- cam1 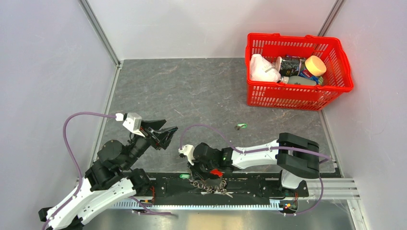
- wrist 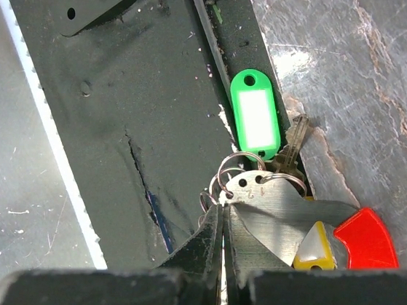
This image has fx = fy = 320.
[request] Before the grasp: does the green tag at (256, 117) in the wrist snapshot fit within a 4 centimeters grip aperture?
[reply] Yes
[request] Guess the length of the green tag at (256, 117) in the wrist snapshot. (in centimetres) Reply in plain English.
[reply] The longest visible dimension of the green tag at (256, 117) in the wrist snapshot is 4.4 centimeters.
